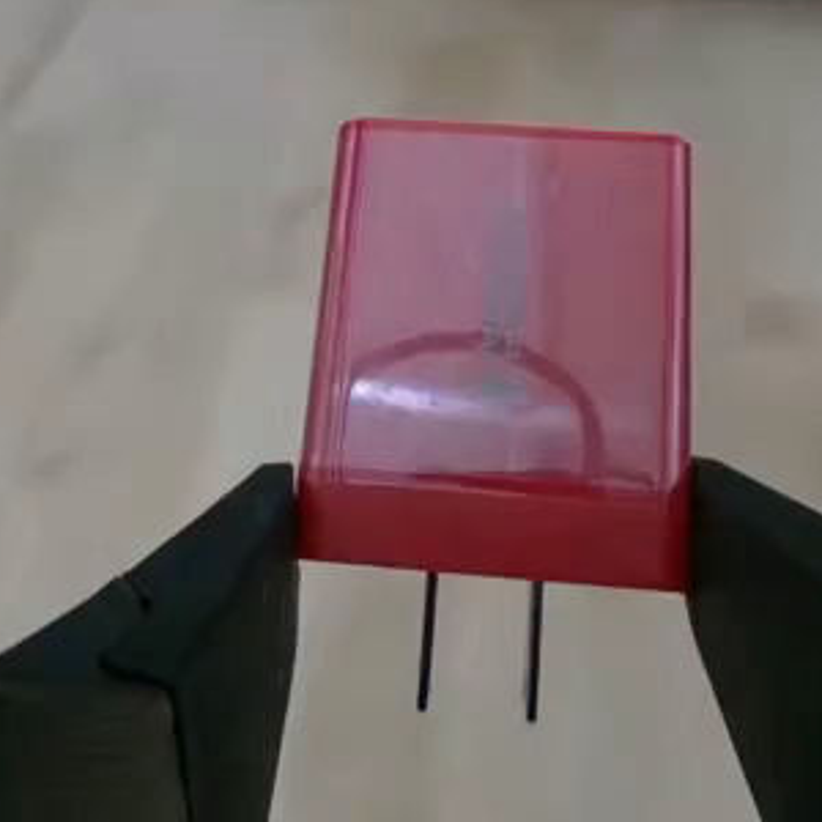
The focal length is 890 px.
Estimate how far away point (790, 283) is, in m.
0.350
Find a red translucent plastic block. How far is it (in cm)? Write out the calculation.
Pixel: (494, 434)
Edges: (489, 573), (516, 127)
Size in pixels = sqrt((516 - 489)^2 + (573 - 127)^2) = 447 px
Real size ≈ 5.1 cm
Depth = focal length * real size / size in pixels = 890 * 5.1 / 447 = 10.2 cm
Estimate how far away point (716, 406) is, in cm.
32.2
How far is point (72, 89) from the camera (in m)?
0.400
